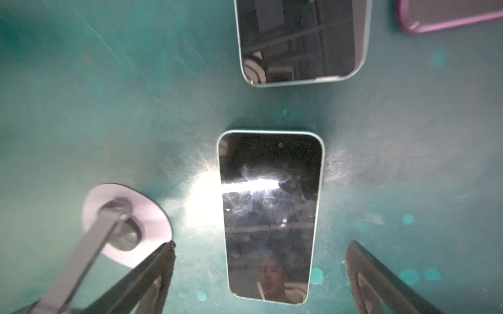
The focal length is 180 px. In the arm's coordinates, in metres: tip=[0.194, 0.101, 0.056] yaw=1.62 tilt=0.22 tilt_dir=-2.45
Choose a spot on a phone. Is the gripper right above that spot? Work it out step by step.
Phone: at (271, 162)
Spot straight below the gripper: (265, 207)
Offset right in the image: about 0.004 m
Offset up in the image: about 0.034 m
Image right, in the arm's axes = (cos(yaw), sin(yaw)) = (cos(1.62), sin(1.62)) = (-0.049, 0.999)
Image up, in the arm's axes = (-sin(yaw), cos(yaw)) = (-0.999, -0.049)
Move = offset right * image right + offset up * image up = 0.004 * (-0.049, 0.999) + 0.034 * (-0.999, -0.049) = (-0.034, 0.002) m
Target = tip + move = (0.194, 0.101) + (-0.034, 0.002) = (0.160, 0.103) m
Distance to move = sqrt((-0.034)^2 + 0.002^2) = 0.034 m
Lined up (within 0.02 m)? 0.034 >= 0.02, so no
